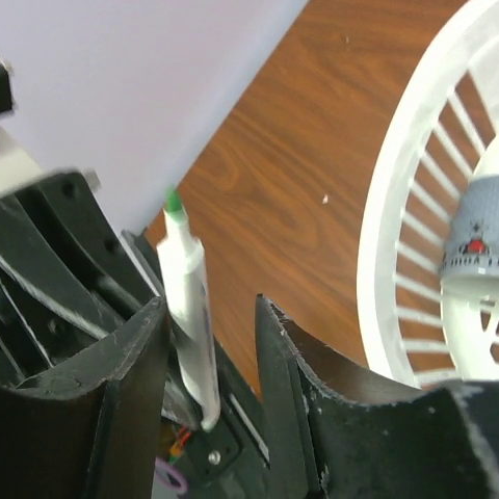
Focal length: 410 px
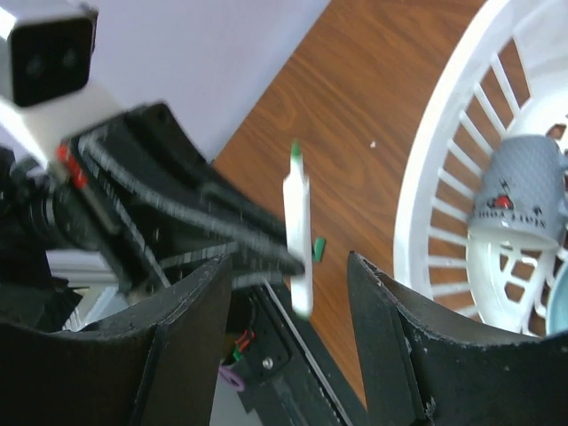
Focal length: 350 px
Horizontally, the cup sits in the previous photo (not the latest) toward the right.
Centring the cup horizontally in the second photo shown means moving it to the left.
